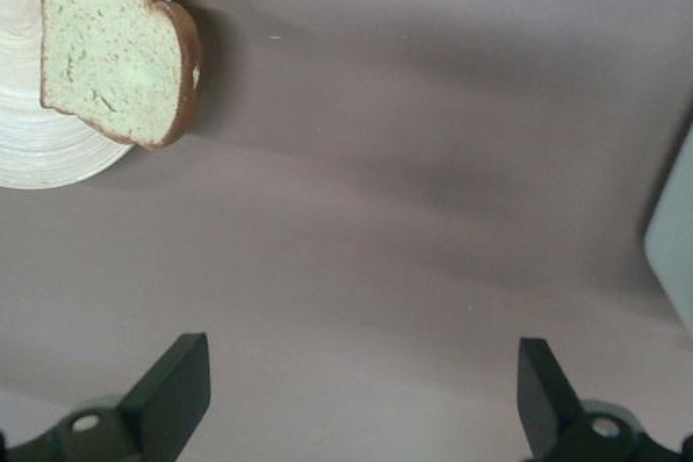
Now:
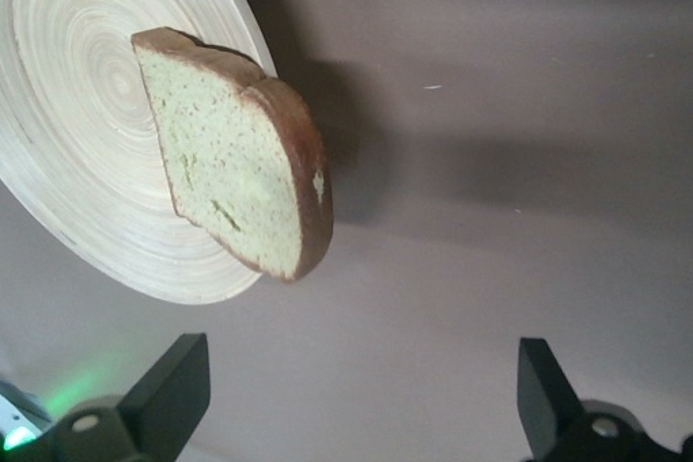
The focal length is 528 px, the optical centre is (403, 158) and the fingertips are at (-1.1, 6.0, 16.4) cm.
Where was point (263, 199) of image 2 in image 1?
[148, 83]
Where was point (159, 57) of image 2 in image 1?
out of view
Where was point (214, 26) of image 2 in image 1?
out of view
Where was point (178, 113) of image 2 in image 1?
[77, 17]
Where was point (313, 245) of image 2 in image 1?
[182, 118]
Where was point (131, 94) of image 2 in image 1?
[11, 1]
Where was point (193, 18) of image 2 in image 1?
out of view
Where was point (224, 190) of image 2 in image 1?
[110, 79]
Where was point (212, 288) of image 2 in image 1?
[61, 174]
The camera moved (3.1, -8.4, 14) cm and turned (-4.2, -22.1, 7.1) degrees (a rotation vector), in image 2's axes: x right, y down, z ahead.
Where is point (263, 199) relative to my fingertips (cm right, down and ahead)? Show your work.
Match in image 1: (148, 83)
Lens distortion: small
Corrected for the turn = (148, 83) rotated by (4.2, 22.1, -7.1) degrees = (359, 70)
Parallax in y = 70 - 199 = -129 px
Pixels from centre = 70 - 158 = -88 px
Depth = (focal length · move down - pixels from centre · move ahead) / parallax = (528 · (-8.4) - (-88) · 14) / (-129) = (-4435.2 - (-1232)) / (-129) = -3203.2 / (-129) = 24.8 cm
Right of the camera = (x - centre x) · depth / focal length = (263 - 403) · 24.8 / 528 = -6.6 cm
Down from the camera = (y - centre y) · depth / focal length = (199 - 158) · 24.8 / 528 = 1.9 cm
Offset = (right, down, depth) - fingertips = (-6.6, 1.9, 24.8) - (-1.1, 6.0, 16.4) = (-5.5, -4.1, 8.4) cm
Between the fingers? no
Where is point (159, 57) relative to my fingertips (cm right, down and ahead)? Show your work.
Match in image 1: out of view, so can't triangulate
Depth by eye ≈ 26.8 cm
Right of the camera = (x - centre x) · depth / focal length = (159 - 403) · 26.8 / 528 = -12.4 cm
Down from the camera = (y - centre y) · depth / focal length = (57 - 158) · 26.8 / 528 = -5.1 cm
Offset = (right, down, depth) - fingertips = (-12.4, -5.1, 26.8) - (-1.1, 6.0, 16.4) = (-11.3, -11.1, 10.4) cm
Between the fingers? no
